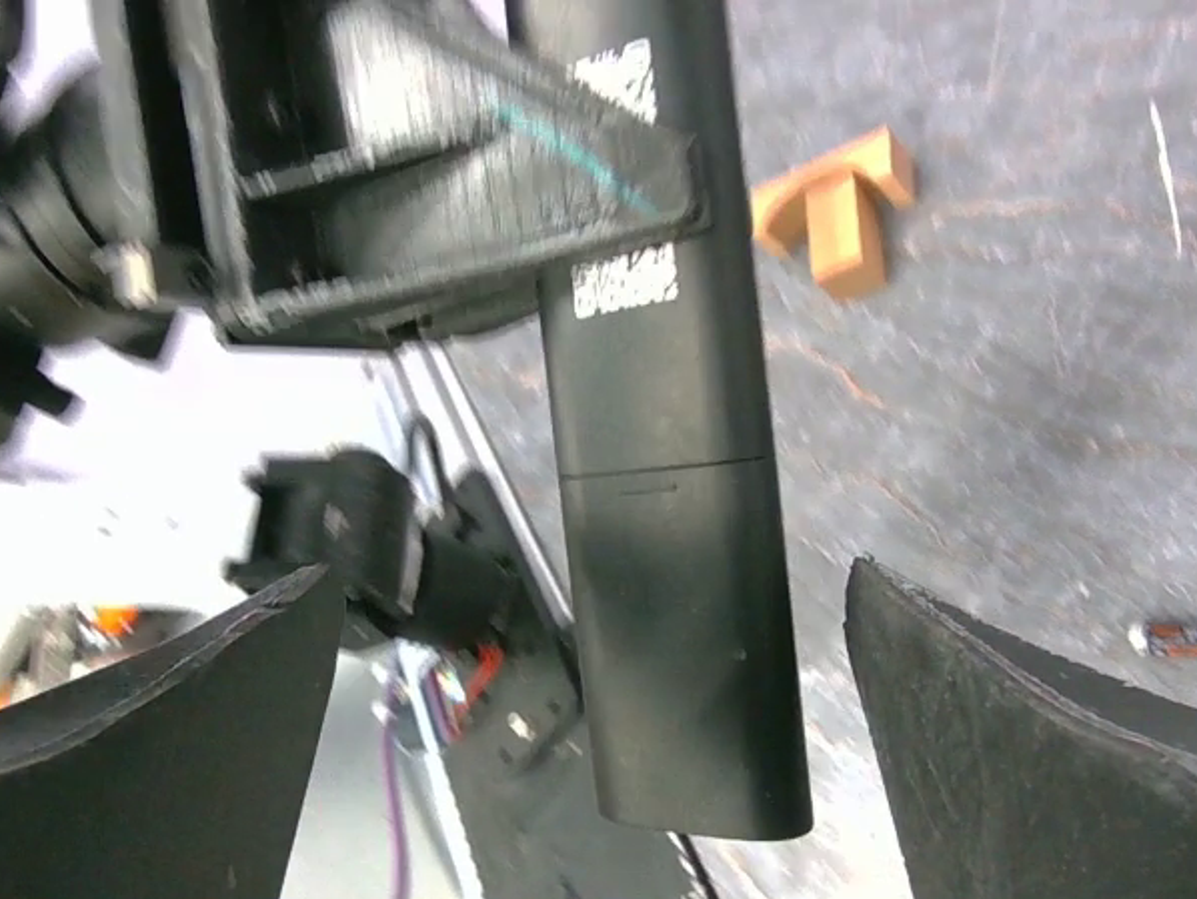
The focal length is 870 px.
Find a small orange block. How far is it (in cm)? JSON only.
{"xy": [837, 205], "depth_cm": 39.4}
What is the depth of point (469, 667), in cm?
48.2
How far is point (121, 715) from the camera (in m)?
0.083
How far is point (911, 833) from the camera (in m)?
0.118
